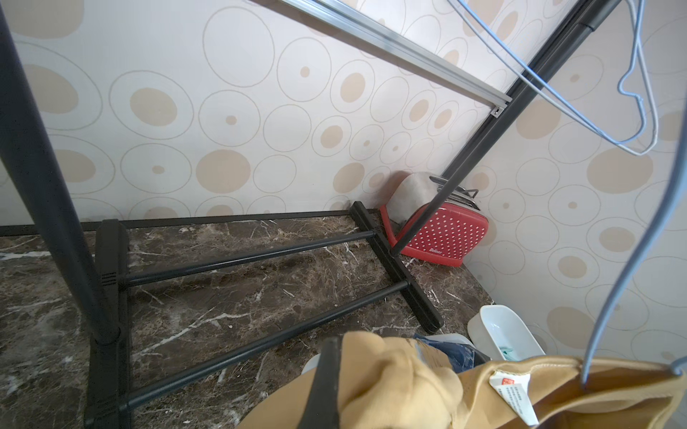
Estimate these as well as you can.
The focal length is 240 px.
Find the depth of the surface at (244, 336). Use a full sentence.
The estimated depth of the surface at (244, 336) from the camera is 40.3 centimetres.

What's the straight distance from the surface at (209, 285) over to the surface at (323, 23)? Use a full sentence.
The surface at (323, 23) lies at a distance from the surface at (209, 285) of about 46.6 centimetres.

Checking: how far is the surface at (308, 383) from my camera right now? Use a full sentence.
The scene depth at the surface at (308, 383) is 10.2 centimetres.

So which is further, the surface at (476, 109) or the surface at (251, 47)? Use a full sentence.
Of the surface at (476, 109) and the surface at (251, 47), the one with the larger depth is the surface at (476, 109).

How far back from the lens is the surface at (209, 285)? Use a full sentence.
Looking through the camera, the surface at (209, 285) is about 43.4 centimetres away.

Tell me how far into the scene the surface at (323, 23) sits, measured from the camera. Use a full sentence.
Relative to the camera, the surface at (323, 23) sits at a depth of 39.6 centimetres.

